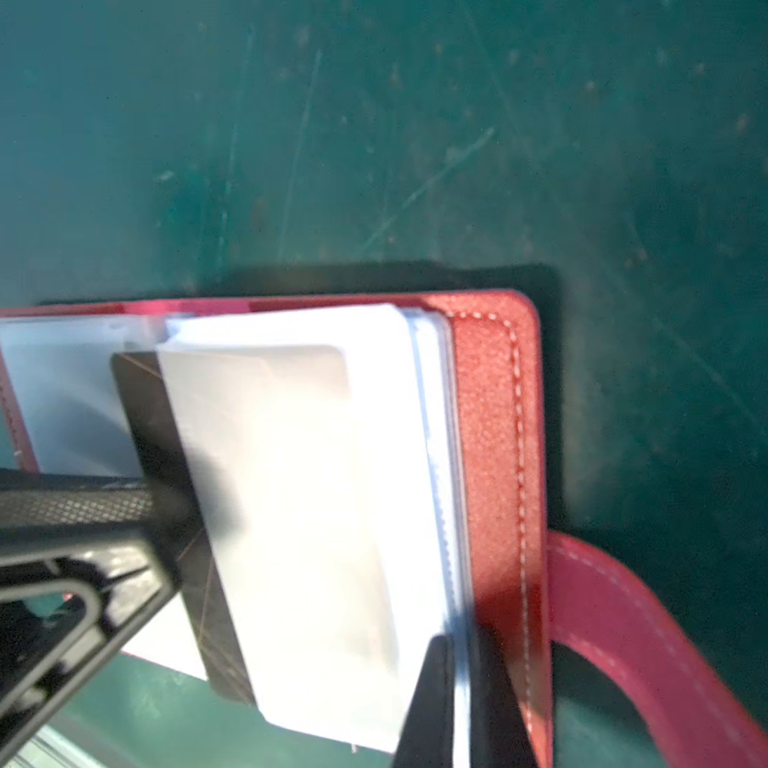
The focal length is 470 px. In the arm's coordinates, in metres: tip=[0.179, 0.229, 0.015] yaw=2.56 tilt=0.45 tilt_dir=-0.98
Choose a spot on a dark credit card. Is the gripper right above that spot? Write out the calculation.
Dark credit card: pixel (169, 440)
Going straight down, the gripper lands at: (444, 675)
Offset right in the picture ~ -0.066 m
Offset up in the picture ~ 0.038 m
Picture right, in the arm's axes = (cos(yaw), sin(yaw)) = (cos(2.56), sin(2.56)) = (-0.836, 0.549)
Picture up, in the arm's axes = (-sin(yaw), cos(yaw)) = (-0.549, -0.836)
Move = offset right * picture right + offset up * picture up = -0.066 * (-0.836, 0.549) + 0.038 * (-0.549, -0.836) = (0.034, -0.068) m
Target = tip + move = (0.179, 0.229) + (0.034, -0.068) = (0.213, 0.161) m
Distance to move = sqrt(0.034**2 + (-0.068)**2) = 0.076 m
Lined up (within 0.02 m)? 0.076 >= 0.02, so no
